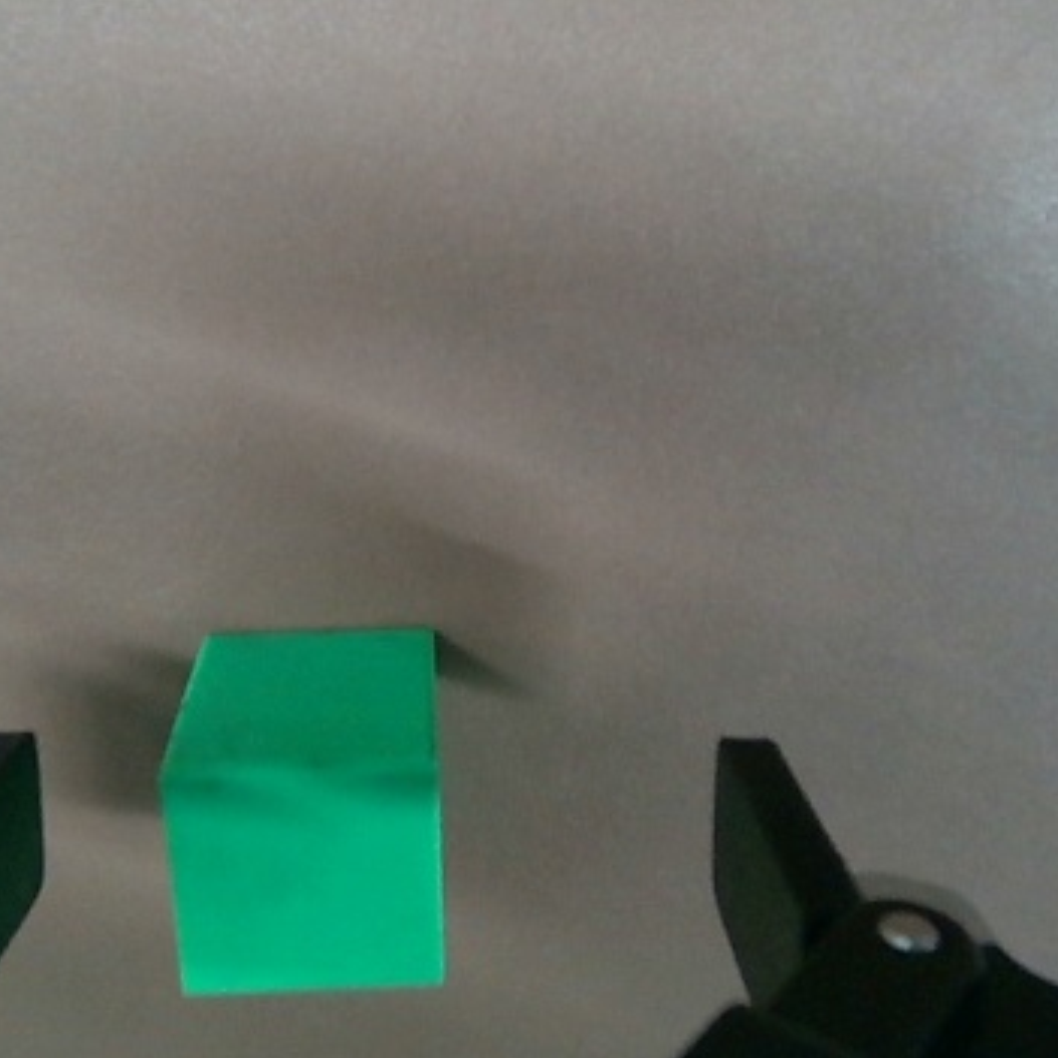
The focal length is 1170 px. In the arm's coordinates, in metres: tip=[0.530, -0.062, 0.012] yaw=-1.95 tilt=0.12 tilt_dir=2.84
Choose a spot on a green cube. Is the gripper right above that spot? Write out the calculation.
Green cube: at (308, 806)
Going straight down, the gripper lands at: (379, 813)
Error right in the image ~ -0.006 m
Error up in the image ~ 0.018 m
Image right, in the arm's axes = (cos(yaw), sin(yaw)) = (cos(-1.95), sin(-1.95)) = (-0.370, -0.929)
Image up, in the arm's axes = (-sin(yaw), cos(yaw)) = (0.929, -0.370)
Move = error right * image right + error up * image up = -0.006 * (-0.370, -0.929) + 0.018 * (0.929, -0.370) = (0.019, -0.001) m
New position = tip + move = (0.530, -0.062) + (0.019, -0.001) = (0.549, -0.063) m
Length of the move = sqrt(0.019**2 + (-0.001)**2) = 0.019 m
Lined up (within 0.02 m)? 0.019 < 0.02, so yes
